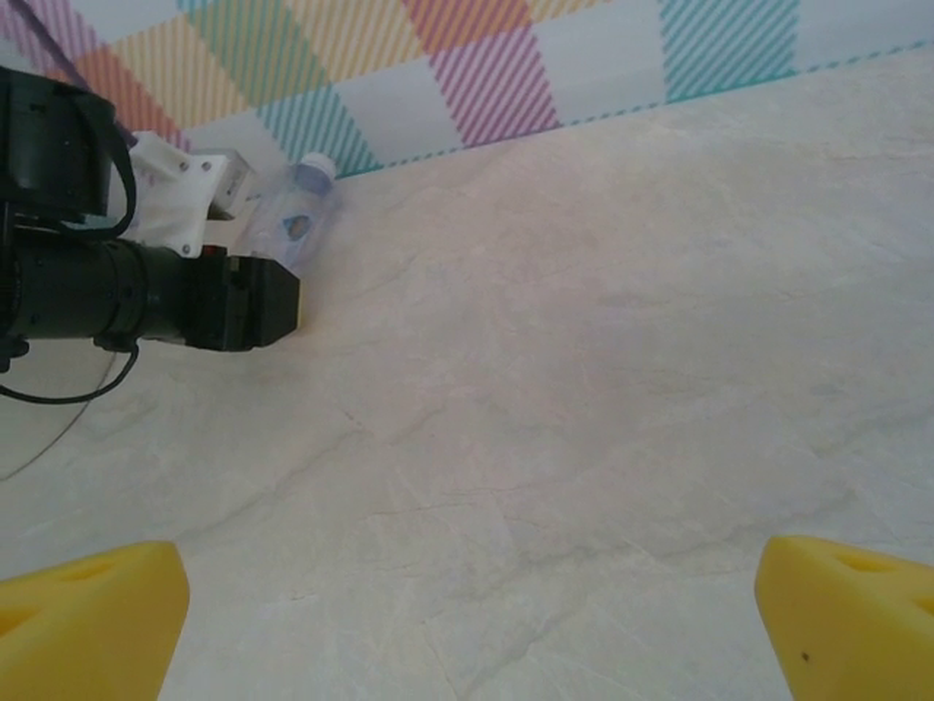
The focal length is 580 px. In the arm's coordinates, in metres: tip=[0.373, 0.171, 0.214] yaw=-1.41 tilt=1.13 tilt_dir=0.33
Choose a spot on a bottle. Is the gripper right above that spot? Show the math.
Bottle: at (283, 232)
Spot straight below the gripper: (626, 697)
Error right in the image: about -0.223 m
Error up in the image: about 0.345 m
Image right, in the arm's axes = (cos(yaw), sin(yaw)) = (cos(-1.41), sin(-1.41)) = (0.160, -0.987)
Image up, in the arm's axes = (-sin(yaw), cos(yaw)) = (0.987, 0.160)
Move = error right * image right + error up * image up = -0.223 * (0.160, -0.987) + 0.345 * (0.987, 0.160) = (0.305, 0.275) m
New position = tip + move = (0.373, 0.171) + (0.305, 0.275) = (0.678, 0.446) m
Distance to move = sqrt(0.305^2 + 0.275^2) = 0.411 m
Lined up (within 0.02 m)? 0.411 >= 0.02, so no
